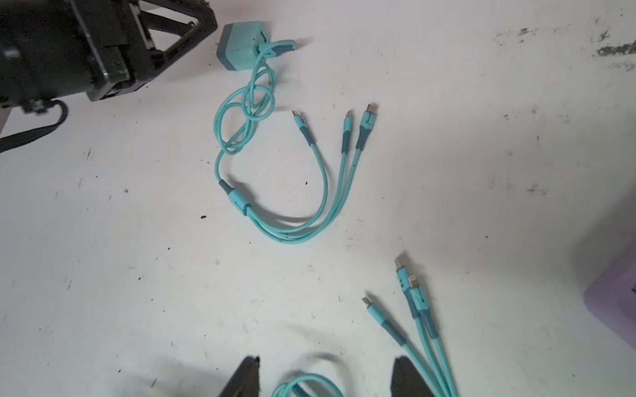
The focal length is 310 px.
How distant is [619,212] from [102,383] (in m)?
0.423

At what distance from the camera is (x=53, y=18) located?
196 millimetres

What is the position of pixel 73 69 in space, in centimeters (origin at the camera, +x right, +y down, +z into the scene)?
(-16.1, -8.0, 20.6)

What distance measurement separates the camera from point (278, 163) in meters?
0.288

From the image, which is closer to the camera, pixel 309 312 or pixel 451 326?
pixel 451 326

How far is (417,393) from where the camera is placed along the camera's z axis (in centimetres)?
7.6

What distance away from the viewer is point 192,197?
1.027ft

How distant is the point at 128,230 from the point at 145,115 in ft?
0.445

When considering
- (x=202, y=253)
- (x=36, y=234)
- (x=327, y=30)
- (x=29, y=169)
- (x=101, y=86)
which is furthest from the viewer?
(x=29, y=169)

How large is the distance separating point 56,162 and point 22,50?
0.288 metres

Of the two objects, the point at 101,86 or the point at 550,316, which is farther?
the point at 101,86

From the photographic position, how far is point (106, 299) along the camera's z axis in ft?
1.029

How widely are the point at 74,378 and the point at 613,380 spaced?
42.1cm

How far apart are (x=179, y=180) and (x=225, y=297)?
5.21 inches

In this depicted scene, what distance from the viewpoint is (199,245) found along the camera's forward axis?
0.959 feet

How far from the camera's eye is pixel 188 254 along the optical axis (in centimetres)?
29.4

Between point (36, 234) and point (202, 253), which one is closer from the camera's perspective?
point (202, 253)

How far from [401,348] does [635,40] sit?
26.0 centimetres

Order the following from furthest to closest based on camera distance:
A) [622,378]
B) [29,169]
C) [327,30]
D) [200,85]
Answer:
[29,169] → [200,85] → [327,30] → [622,378]

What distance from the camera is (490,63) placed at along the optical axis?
0.795 feet

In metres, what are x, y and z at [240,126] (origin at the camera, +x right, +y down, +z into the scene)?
(-0.079, -0.070, 0.320)

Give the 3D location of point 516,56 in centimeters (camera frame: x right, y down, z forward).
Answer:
(15.6, -10.5, 23.6)

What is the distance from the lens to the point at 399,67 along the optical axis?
272 millimetres
